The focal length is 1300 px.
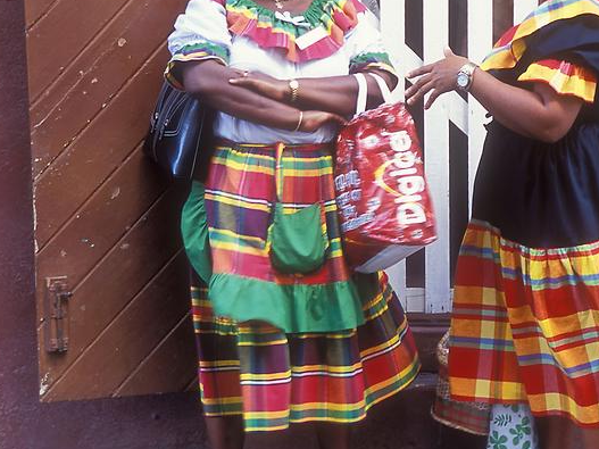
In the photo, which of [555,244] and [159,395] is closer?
[555,244]

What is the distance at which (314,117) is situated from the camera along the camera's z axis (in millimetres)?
3532

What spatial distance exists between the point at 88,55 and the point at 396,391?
1348mm

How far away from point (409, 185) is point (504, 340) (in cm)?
63

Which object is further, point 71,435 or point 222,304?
point 71,435

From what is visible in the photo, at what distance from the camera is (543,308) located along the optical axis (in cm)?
358

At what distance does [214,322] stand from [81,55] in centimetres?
88

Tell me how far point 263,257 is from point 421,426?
0.98 m

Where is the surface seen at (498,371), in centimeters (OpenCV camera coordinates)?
(58, 43, 380)

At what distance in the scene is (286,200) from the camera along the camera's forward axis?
359 cm

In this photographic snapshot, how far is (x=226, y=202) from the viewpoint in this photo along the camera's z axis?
358 centimetres

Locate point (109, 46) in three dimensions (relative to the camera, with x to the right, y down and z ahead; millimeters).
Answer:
(-561, -528, 3858)

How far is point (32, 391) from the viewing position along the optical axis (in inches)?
163

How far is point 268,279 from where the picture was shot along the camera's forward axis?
358 centimetres

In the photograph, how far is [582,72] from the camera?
134 inches

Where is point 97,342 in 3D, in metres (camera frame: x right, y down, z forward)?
(-0.61, 0.35, 3.92)

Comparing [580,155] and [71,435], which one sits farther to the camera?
[71,435]

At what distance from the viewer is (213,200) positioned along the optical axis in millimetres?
3600

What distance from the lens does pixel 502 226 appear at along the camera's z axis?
366cm

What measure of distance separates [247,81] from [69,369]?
3.54 feet

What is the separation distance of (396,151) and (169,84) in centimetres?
70
